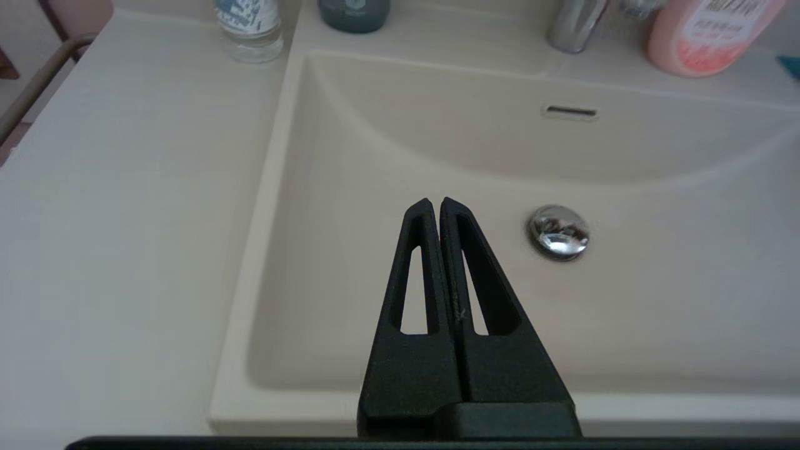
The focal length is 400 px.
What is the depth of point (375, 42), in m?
0.419
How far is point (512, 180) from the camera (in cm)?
50.0
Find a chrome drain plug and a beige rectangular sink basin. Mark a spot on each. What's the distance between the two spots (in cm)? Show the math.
Chrome drain plug: pixel (557, 227), depth ≈ 45.7 cm
Beige rectangular sink basin: pixel (665, 316), depth ≈ 41.8 cm
Difference in the image plane ≈ 13.8 cm
Depth difference = 45.7 - 41.8 = 3.9 cm
Straight-line distance = sqrt(difference in the image plane^2 + depth difference^2) = sqrt(13.8^2 + 3.9^2) = 14.3 cm
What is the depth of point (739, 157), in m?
0.477
